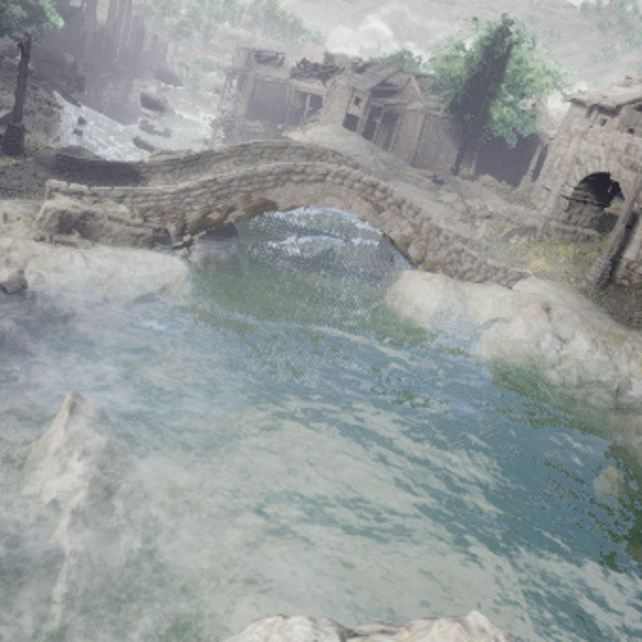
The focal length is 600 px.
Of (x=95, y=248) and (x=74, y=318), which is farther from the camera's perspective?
(x=95, y=248)

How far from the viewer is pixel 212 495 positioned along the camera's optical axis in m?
12.1

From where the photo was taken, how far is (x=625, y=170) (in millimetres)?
27821

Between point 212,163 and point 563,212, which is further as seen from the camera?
point 563,212

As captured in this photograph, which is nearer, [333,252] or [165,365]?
[165,365]

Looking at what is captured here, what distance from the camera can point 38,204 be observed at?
19.1 metres

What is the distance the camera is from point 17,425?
11683 millimetres

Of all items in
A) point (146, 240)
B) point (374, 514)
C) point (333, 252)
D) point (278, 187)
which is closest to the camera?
point (374, 514)

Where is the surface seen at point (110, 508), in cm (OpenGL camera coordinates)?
(-351, -302, -1059)

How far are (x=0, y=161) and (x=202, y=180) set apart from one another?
8.29 metres

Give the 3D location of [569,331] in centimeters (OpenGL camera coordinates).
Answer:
(957, -25, -2389)

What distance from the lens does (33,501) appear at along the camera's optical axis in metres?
10.5

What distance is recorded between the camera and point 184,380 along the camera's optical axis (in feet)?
52.3

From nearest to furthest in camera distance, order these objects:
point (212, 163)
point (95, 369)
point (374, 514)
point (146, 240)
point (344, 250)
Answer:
point (374, 514) → point (95, 369) → point (146, 240) → point (212, 163) → point (344, 250)

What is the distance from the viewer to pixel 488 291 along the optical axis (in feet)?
80.9

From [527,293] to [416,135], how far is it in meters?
32.5

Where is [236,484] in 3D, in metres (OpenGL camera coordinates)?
(-1.68, -3.13, -12.62)

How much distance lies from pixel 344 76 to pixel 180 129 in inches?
871

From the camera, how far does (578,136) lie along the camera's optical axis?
30.3 m

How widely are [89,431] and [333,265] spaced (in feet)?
56.3

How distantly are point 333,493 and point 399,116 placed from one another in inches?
2006

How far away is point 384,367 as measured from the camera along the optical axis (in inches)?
779

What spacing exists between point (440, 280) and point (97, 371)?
1445cm
